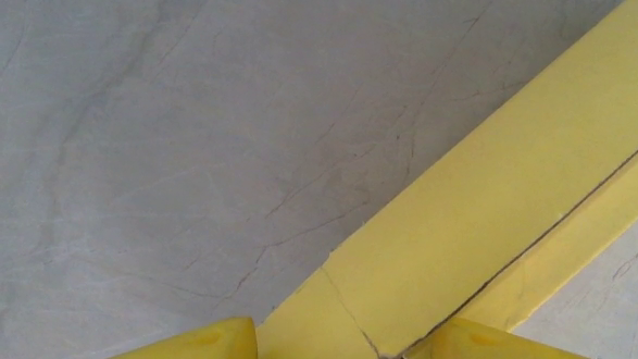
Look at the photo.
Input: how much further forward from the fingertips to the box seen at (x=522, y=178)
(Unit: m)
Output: 0.018 metres.
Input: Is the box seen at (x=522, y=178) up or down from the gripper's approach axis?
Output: Up.
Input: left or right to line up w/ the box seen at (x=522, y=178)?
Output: Right.
